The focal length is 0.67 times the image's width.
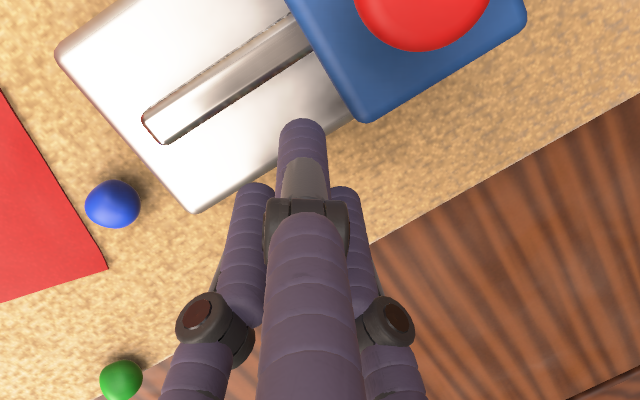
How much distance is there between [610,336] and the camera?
0.295 metres

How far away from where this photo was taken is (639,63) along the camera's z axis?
0.654ft

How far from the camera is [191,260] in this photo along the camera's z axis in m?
0.221

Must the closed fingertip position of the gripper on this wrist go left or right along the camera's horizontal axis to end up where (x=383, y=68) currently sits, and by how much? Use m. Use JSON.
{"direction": "right", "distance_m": 0.022}

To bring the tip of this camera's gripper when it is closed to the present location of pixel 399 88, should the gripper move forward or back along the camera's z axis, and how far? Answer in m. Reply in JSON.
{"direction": "back", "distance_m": 0.021}

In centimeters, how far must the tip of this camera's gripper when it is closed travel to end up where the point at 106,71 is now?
7.1

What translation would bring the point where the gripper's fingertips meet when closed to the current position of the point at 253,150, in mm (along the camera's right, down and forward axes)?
(-17, -18, 16)

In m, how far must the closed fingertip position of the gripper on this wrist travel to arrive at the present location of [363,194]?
0.088

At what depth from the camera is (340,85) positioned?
0.359 ft

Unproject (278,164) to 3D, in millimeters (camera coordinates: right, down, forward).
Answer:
(-11, -9, 112)

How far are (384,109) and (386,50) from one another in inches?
0.58

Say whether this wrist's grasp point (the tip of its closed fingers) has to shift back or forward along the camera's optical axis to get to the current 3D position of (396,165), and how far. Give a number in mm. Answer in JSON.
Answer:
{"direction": "forward", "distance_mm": 79}

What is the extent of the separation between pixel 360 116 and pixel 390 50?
18 mm

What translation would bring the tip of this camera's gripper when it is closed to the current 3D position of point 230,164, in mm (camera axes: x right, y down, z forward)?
(-25, -13, 18)

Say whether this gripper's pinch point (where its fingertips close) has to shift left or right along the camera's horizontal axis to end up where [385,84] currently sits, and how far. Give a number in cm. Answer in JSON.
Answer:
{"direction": "right", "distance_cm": 2.3}

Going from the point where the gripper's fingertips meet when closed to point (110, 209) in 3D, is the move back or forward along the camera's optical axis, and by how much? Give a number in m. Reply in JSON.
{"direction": "forward", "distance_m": 0.053}

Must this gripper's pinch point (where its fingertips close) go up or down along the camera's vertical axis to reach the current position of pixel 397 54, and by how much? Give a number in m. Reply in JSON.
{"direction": "up", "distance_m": 0.036}

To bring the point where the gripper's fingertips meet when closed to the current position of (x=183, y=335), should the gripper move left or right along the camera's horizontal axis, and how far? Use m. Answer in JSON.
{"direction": "left", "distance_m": 0.025}

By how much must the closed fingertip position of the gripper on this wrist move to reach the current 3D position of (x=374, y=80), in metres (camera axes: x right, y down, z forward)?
(0.020, -0.031, -0.023)

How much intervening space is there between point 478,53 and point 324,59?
0.039 metres
